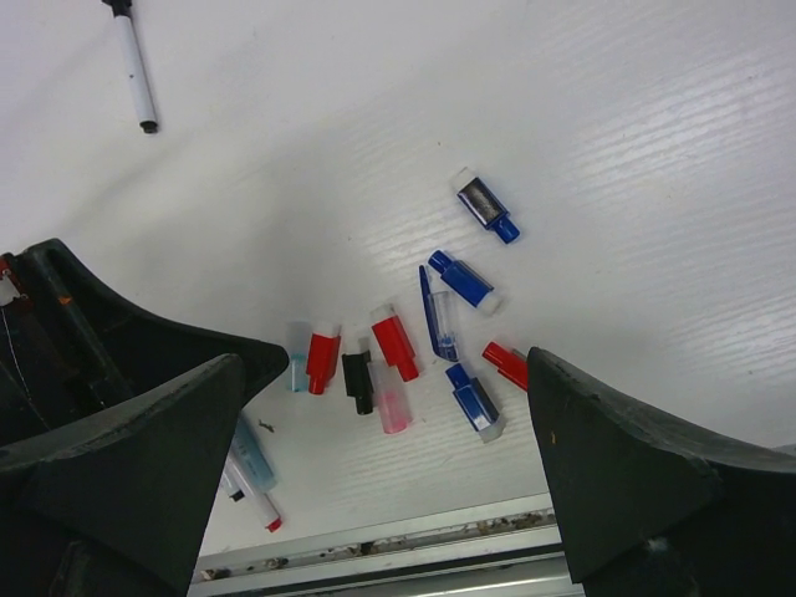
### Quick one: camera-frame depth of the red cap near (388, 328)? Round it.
Approx. 10 in.

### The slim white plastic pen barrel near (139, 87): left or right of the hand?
Left.

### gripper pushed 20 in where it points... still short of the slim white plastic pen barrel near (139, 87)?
No.

